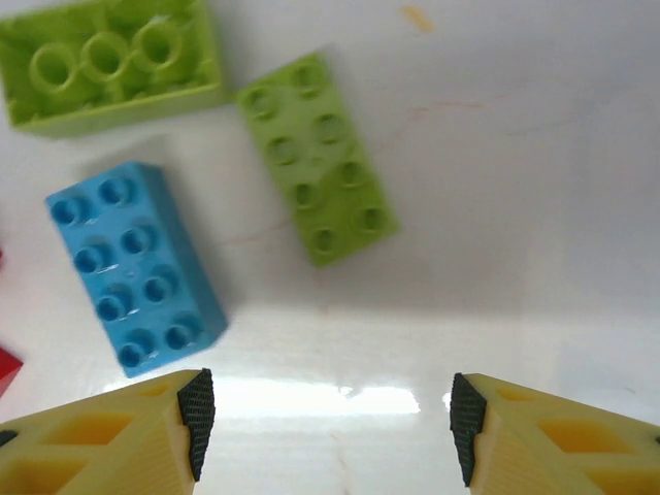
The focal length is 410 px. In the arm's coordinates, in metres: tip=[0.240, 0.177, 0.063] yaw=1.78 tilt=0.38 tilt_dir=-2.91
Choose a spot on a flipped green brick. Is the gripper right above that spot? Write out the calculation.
Flipped green brick: pixel (108, 64)
Spot straight below the gripper: (334, 329)
Gap right in the picture ≈ -0.069 m
Gap up in the picture ≈ 0.086 m
Picture right, in the arm's axes = (cos(yaw), sin(yaw)) = (cos(1.78), sin(1.78)) = (-0.208, 0.978)
Picture up, in the arm's axes = (-sin(yaw), cos(yaw)) = (-0.978, -0.208)
Move = gap right × picture right + gap up × picture up = -0.069 × (-0.208, 0.978) + 0.086 × (-0.978, -0.208) = (-0.070, -0.085) m
Goal = tip + move = (0.240, 0.177) + (-0.070, -0.085) = (0.170, 0.092) m
Length of the move = √((-0.070)² + (-0.085)²) = 0.110 m
Lined up (within 0.02 m)? 0.110 ≥ 0.02, so no
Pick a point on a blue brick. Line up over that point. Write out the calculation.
Blue brick: pixel (135, 266)
Spot straight below the gripper: (334, 329)
Gap right in the picture ≈ -0.062 m
Gap up in the picture ≈ 0.024 m
Picture right, in the arm's axes = (cos(yaw), sin(yaw)) = (cos(1.78), sin(1.78)) = (-0.208, 0.978)
Picture up, in the arm's axes = (-sin(yaw), cos(yaw)) = (-0.978, -0.208)
Move = gap right × picture right + gap up × picture up = -0.062 × (-0.208, 0.978) + 0.024 × (-0.978, -0.208) = (-0.011, -0.066) m
Goal = tip + move = (0.240, 0.177) + (-0.011, -0.066) = (0.229, 0.111) m
Length of the move = √((-0.011)² + (-0.066)²) = 0.067 m
Already lined up (within 0.02 m)? 0.067 ≥ 0.02, so no
